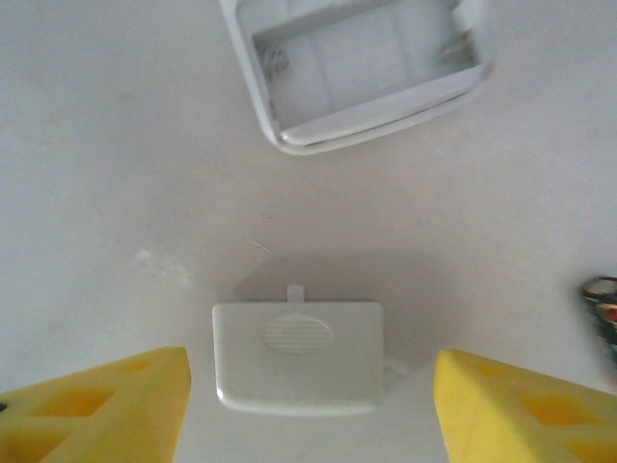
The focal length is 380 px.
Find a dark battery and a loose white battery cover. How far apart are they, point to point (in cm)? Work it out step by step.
Dark battery: at (604, 313), depth ≈ 9.6 cm
Loose white battery cover: at (297, 353), depth ≈ 10.7 cm
Offset across the image ≈ 8.0 cm
Depth offset = 10.7 − 9.6 = 1.1 cm
Total distance = √(offset across the image² + depth offset²) = √(8.0² + 1.1²) = 8.1 cm
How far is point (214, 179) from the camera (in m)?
0.10
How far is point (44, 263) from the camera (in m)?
0.11
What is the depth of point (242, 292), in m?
0.11
